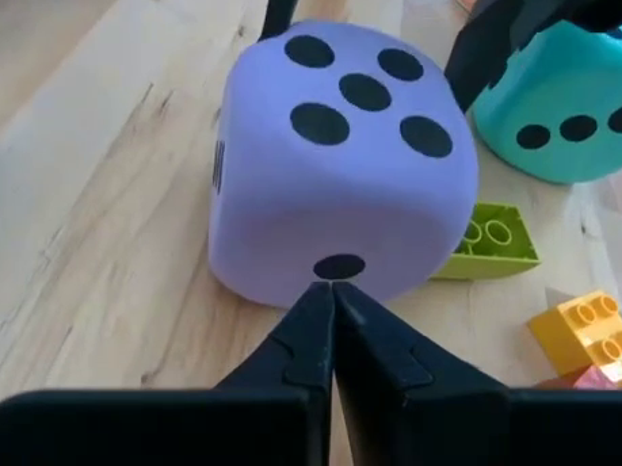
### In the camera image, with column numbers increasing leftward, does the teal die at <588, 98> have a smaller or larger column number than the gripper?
smaller

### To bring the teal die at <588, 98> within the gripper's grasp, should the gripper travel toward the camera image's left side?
no

